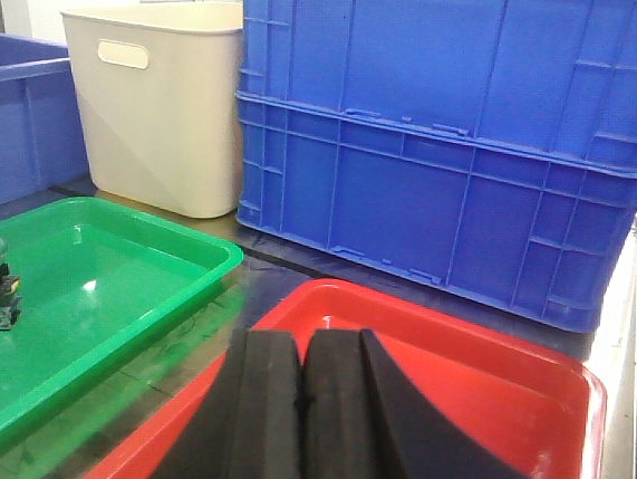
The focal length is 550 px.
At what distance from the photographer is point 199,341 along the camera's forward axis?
0.487 m

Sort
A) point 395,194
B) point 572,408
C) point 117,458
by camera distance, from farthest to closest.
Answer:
point 395,194 → point 572,408 → point 117,458

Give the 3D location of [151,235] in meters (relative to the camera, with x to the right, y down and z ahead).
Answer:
(-0.188, -0.005, 0.617)

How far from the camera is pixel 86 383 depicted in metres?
0.419

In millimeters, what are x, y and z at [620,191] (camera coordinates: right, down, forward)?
(250, -40, 467)

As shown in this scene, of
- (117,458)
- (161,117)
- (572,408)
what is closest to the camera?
(117,458)

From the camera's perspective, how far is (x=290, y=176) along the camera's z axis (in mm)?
622

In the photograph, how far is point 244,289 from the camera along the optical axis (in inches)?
22.25

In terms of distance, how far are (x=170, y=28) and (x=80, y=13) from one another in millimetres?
134

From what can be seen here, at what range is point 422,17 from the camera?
0.491m

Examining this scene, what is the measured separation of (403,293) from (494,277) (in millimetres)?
92

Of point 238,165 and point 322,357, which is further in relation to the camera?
point 238,165

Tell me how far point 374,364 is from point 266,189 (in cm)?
55.6

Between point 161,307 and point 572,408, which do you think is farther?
point 161,307

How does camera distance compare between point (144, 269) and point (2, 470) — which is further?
point (144, 269)

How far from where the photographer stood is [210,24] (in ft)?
2.975

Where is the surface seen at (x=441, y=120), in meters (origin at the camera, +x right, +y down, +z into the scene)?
(0.115, -0.112, 0.519)

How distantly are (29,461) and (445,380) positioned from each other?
0.311 metres

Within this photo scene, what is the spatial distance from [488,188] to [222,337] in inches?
11.01

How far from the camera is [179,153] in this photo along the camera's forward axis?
65.2cm

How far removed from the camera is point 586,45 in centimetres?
44.1

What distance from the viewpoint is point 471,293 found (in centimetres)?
56.6

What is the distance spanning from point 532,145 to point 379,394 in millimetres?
451
